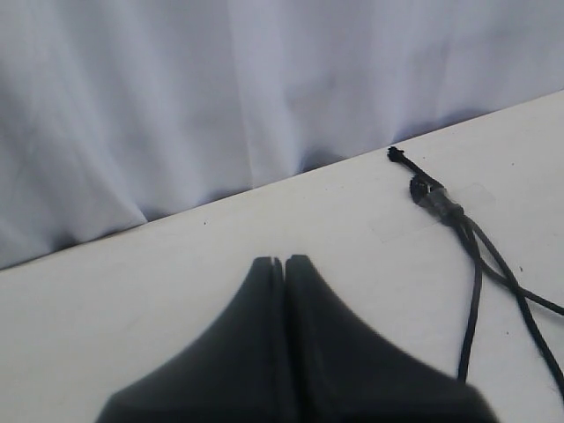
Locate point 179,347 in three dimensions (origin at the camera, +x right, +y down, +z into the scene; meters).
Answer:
(-0.095, 0.146, 0.409)

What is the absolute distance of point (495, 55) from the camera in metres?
0.536

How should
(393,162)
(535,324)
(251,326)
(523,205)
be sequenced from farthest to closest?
1. (393,162)
2. (523,205)
3. (535,324)
4. (251,326)

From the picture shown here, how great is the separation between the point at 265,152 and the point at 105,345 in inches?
10.41

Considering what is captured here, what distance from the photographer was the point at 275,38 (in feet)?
1.389

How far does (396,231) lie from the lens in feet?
1.561

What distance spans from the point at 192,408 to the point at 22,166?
1.386ft

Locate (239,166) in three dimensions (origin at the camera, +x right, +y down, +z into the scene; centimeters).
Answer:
(-5.0, -3.0, 51.8)

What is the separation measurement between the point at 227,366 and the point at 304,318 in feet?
0.071

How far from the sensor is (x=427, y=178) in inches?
20.11

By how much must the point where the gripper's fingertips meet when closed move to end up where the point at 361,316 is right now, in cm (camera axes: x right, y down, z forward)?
(7.4, 8.6, 29.1)

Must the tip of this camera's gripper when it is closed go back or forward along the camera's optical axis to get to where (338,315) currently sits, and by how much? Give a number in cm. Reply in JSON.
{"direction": "back", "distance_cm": 3.6}

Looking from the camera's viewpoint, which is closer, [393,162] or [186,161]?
[186,161]

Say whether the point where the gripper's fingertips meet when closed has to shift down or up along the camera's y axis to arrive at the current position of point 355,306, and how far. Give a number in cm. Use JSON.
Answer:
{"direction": "down", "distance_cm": 7.9}

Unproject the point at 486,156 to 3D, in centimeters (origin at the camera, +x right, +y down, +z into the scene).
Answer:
(25.3, -4.3, 54.1)

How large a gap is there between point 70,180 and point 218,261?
17.0 cm

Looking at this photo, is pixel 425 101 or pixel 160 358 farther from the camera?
pixel 425 101

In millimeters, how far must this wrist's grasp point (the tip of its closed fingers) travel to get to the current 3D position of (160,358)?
329

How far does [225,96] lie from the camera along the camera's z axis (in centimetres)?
44.8

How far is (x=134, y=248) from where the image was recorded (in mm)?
498

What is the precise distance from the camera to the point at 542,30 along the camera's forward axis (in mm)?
532

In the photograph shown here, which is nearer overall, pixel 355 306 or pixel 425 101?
pixel 355 306

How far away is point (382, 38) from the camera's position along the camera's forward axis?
463 mm

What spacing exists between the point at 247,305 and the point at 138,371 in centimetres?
36.0

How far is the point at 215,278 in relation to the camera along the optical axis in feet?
1.505

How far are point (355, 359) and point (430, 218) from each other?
44.3cm

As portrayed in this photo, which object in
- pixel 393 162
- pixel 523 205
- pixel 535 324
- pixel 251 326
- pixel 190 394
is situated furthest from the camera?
pixel 393 162
